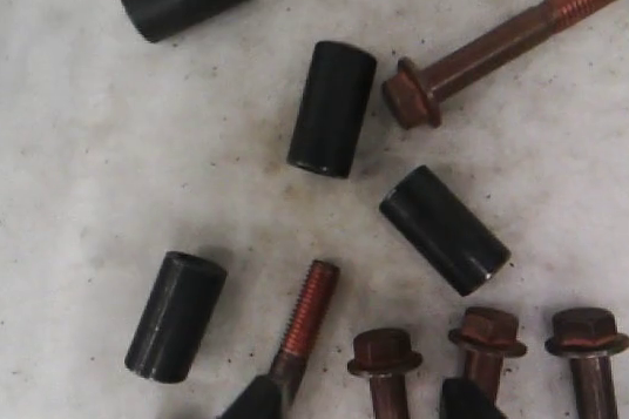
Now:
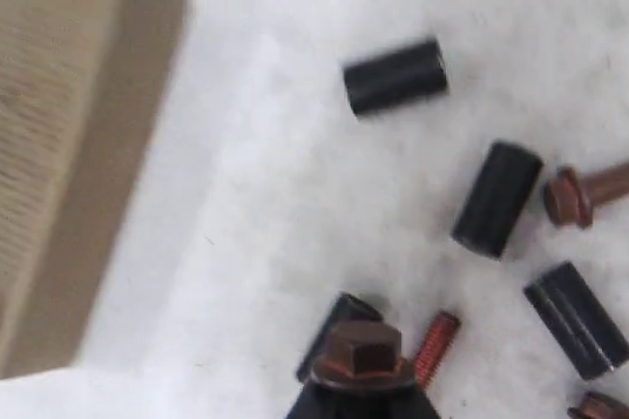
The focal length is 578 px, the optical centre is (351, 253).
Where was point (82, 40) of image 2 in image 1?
out of view
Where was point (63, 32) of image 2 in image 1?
out of view
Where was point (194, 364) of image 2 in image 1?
[8, 375]
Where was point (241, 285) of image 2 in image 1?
[46, 267]
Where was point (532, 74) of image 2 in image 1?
out of view
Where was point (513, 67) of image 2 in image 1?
out of view
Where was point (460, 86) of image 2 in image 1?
out of view
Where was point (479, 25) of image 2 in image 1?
out of view
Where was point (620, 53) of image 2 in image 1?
out of view
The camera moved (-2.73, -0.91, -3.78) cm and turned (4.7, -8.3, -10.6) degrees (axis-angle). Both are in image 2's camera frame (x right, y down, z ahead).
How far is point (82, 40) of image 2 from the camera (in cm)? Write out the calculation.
In image 1: out of view, so can't triangulate
Depth by eye ~ 27.5 cm
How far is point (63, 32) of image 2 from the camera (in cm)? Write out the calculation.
In image 1: out of view, so can't triangulate
Depth by eye ~ 27.8 cm
